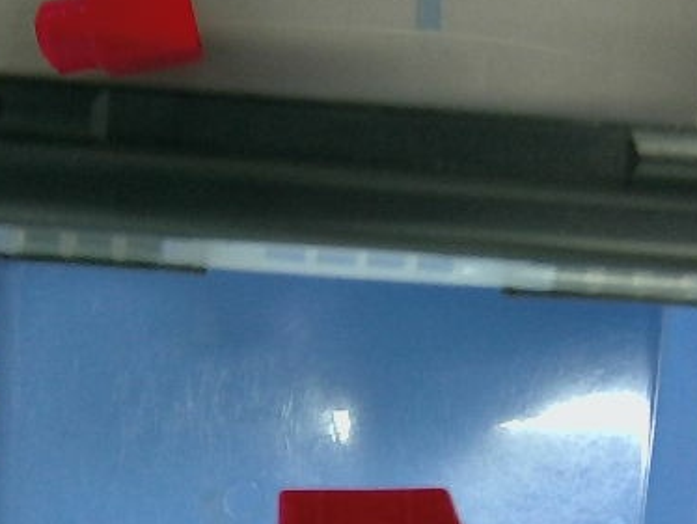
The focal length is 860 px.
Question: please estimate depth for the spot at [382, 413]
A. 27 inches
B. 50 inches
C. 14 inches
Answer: C.

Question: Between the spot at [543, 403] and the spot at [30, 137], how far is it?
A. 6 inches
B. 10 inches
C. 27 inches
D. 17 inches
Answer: B.

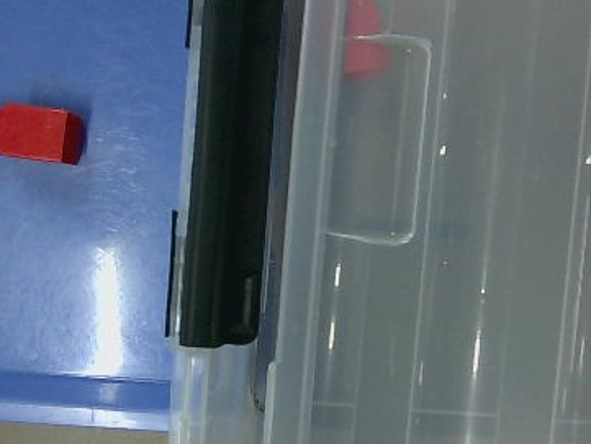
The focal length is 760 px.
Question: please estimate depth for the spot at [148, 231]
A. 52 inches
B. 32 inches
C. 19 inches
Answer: C.

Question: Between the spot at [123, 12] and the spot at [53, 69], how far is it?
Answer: 2 inches

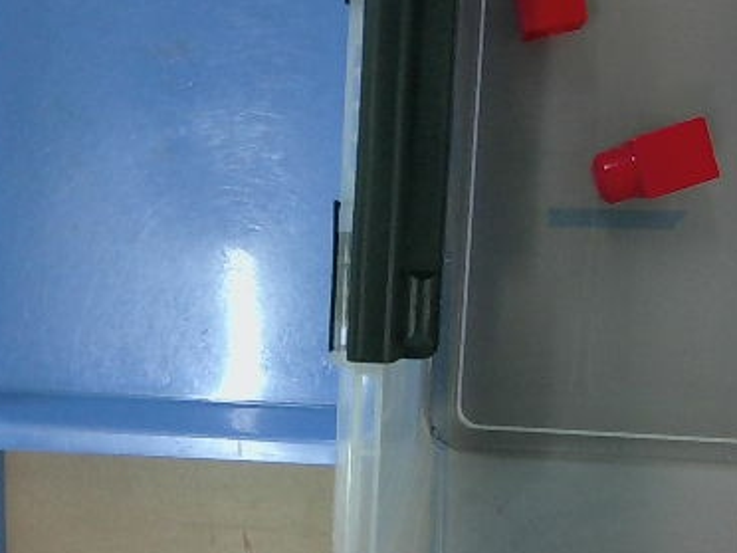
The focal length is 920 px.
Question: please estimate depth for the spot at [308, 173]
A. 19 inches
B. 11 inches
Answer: A.

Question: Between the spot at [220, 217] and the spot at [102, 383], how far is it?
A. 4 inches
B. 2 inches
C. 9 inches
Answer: A.

